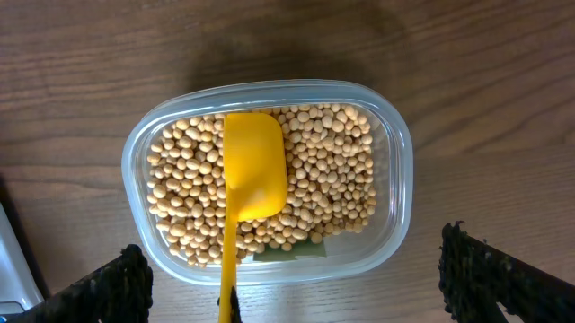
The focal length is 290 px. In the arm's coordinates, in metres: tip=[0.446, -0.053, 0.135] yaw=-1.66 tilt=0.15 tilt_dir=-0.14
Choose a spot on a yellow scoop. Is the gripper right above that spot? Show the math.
Yellow scoop: pixel (253, 166)
Where the gripper would land: (284, 189)
Gap right in the picture: about -0.015 m
Gap up in the picture: about 0.014 m
Picture right, in the arm's axes = (cos(yaw), sin(yaw)) = (cos(-1.66), sin(-1.66)) = (-0.089, -0.996)
Picture up, in the arm's axes = (-sin(yaw), cos(yaw)) = (0.996, -0.089)
Move = gap right * picture right + gap up * picture up = -0.015 * (-0.089, -0.996) + 0.014 * (0.996, -0.089) = (0.015, 0.014) m
New position = tip + move = (0.446, -0.053) + (0.015, 0.014) = (0.461, -0.039) m
Length of the move = sqrt(0.015^2 + 0.014^2) = 0.021 m
Lined up (within 0.02 m)? 0.021 >= 0.02, so no
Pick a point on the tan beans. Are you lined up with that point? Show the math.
Tan beans: pixel (323, 170)
Where the gripper would land: (284, 189)
Gap right in the picture: about 0.026 m
Gap up in the picture: about 0.002 m
Picture right, in the arm's axes = (cos(yaw), sin(yaw)) = (cos(-1.66), sin(-1.66)) = (-0.089, -0.996)
Picture up, in the arm's axes = (-sin(yaw), cos(yaw)) = (0.996, -0.089)
Move = gap right * picture right + gap up * picture up = 0.026 * (-0.089, -0.996) + 0.002 * (0.996, -0.089) = (0.000, -0.026) m
New position = tip + move = (0.446, -0.053) + (0.000, -0.026) = (0.446, -0.079) m
Length of the move = sqrt(0.000^2 + (-0.026)^2) = 0.026 m
Lined up (within 0.02 m)? 0.026 >= 0.02, so no
